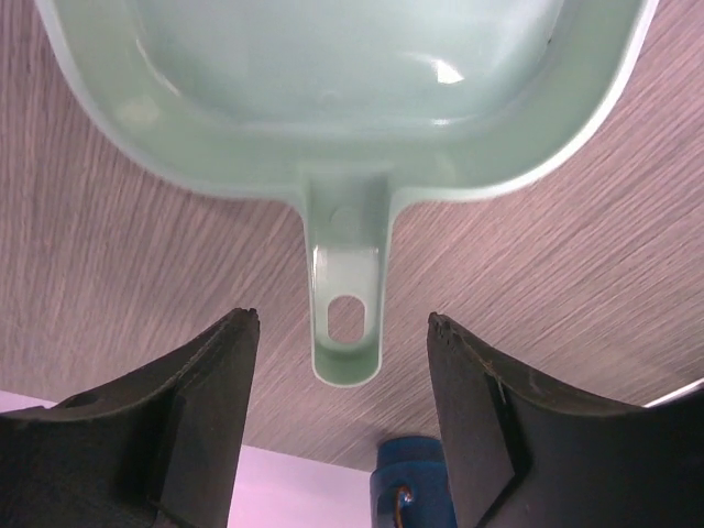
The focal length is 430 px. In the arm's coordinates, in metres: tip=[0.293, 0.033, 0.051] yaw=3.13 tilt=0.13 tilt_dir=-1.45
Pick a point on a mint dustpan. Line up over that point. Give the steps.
Mint dustpan: at (350, 112)
Where the gripper would land: (345, 244)
Offset right in the picture ≈ 0.002 m
Offset up in the picture ≈ 0.061 m
Picture right, in the arm's axes = (cos(yaw), sin(yaw)) = (cos(3.13), sin(3.13)) = (-1.000, 0.012)
Picture up, in the arm's axes = (-sin(yaw), cos(yaw)) = (-0.012, -1.000)
Move = offset right × picture right + offset up × picture up = 0.002 × (-1.000, 0.012) + 0.061 × (-0.012, -1.000) = (-0.003, -0.061) m
Goal = tip + move = (0.293, 0.033) + (-0.003, -0.061) = (0.290, -0.028) m
Length of the move = √((-0.003)² + (-0.061)²) = 0.061 m
Lined up before the move (within 0.02 m)? 0.061 ≥ 0.02, so no
